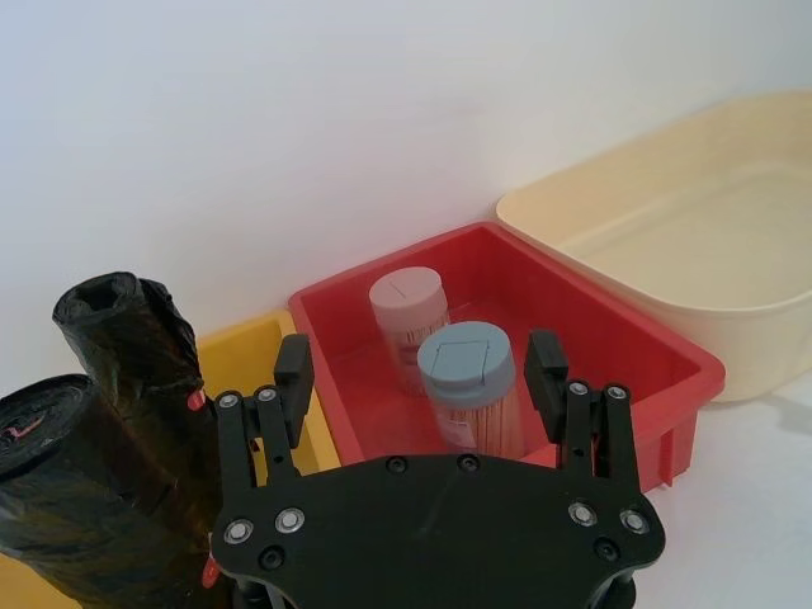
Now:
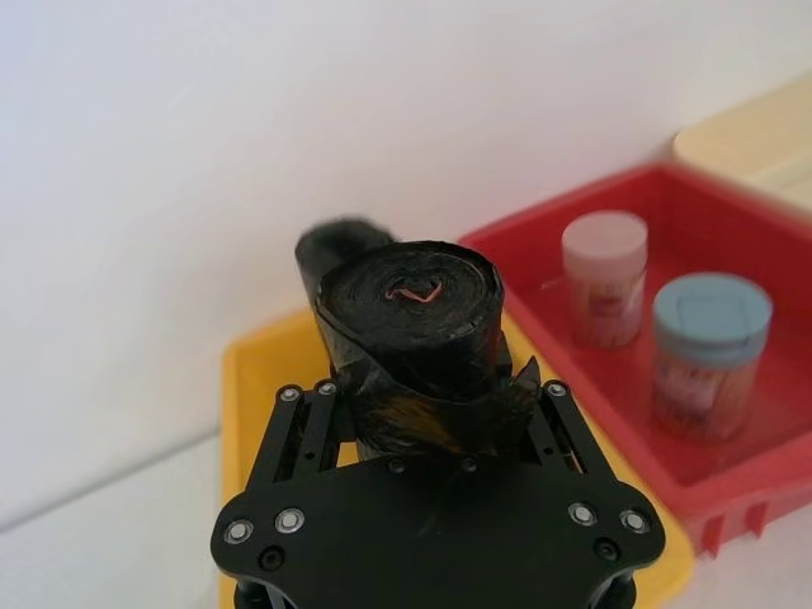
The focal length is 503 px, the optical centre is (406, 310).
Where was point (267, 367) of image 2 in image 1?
hidden
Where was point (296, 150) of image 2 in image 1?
[112, 214]
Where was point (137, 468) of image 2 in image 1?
out of view
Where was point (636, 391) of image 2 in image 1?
[442, 436]
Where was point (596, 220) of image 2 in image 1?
[403, 274]
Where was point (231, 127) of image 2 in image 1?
[41, 194]
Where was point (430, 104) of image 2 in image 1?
[247, 172]
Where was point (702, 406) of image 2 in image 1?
[468, 446]
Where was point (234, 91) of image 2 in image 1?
[41, 161]
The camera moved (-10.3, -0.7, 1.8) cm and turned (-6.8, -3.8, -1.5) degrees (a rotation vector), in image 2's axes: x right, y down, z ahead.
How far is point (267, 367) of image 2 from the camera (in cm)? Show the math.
Match in image 1: hidden, so can't triangulate
Depth by eye ≈ 36.3 cm
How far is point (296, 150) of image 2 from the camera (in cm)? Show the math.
Match in image 1: (112, 214)
Lens distortion: small
Without the rotation = (112, 214) rotated by (6.8, 3.8, 1.5) degrees = (150, 148)
Shift in x = 150 - 296 = -146 px
Pixels from centre = 150 - 406 = -256 px
Depth = (focal length × move right - pixels from centre × move ahead) / shift = (503 × (-10.3) - (-256) × 1.8) / (-146) = (-5180.9 - (-460.8)) / (-146) = -4720.1 / (-146) = 32.3 cm
